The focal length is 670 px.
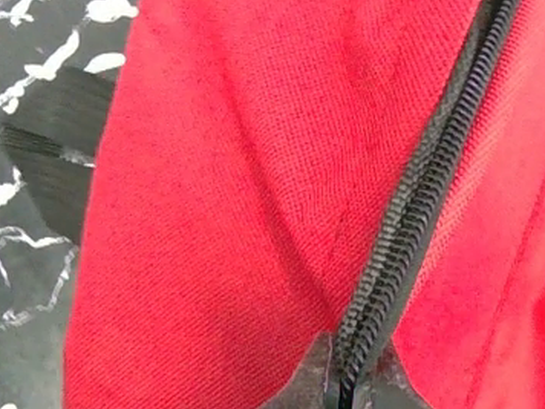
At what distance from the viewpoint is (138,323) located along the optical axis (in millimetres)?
186

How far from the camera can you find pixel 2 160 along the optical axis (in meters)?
0.364

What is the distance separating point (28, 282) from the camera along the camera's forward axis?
35.3 centimetres

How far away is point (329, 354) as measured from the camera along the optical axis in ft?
0.397

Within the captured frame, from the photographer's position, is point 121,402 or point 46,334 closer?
point 121,402

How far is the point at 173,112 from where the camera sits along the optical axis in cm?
20.1

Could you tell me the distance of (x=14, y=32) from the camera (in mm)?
374

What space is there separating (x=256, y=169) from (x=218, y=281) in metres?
0.033

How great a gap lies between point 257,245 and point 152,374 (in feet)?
0.145

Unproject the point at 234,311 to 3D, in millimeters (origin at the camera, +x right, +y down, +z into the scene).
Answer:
(-10, 29, 180)

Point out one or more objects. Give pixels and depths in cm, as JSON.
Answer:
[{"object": "zipper", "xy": [427, 187], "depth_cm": 14.4}]

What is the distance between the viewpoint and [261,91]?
0.195 meters

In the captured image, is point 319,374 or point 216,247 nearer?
point 319,374

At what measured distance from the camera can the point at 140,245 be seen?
19.2 centimetres

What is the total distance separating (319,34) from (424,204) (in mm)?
73

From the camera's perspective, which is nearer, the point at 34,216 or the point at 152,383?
the point at 152,383

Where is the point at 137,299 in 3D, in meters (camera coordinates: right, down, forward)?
(-0.036, 0.026, 0.188)

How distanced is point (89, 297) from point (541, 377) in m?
0.191
